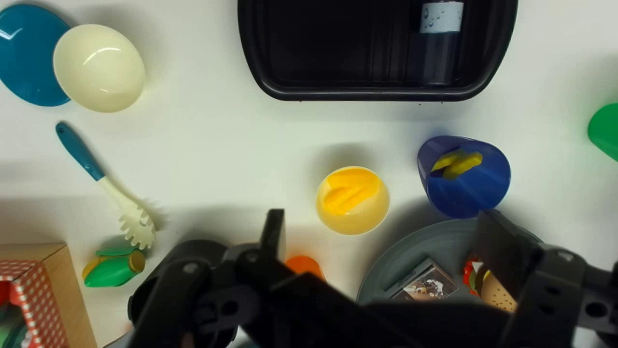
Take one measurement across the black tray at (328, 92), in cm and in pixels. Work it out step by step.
Real size ≈ 25.1 cm
Edges: (243, 50), (506, 50)
Apparent size = 506 - 243 = 263 px
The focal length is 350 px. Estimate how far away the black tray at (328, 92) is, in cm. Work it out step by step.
Depth = focal length × real size / apparent size = 350 × 25.1 / 263 = 33.4 cm
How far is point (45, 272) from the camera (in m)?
0.40
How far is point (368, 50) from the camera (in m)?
0.37
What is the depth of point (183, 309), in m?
0.09
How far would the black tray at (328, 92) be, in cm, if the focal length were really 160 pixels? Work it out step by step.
Depth = focal length × real size / apparent size = 160 × 25.1 / 263 = 15.3 cm
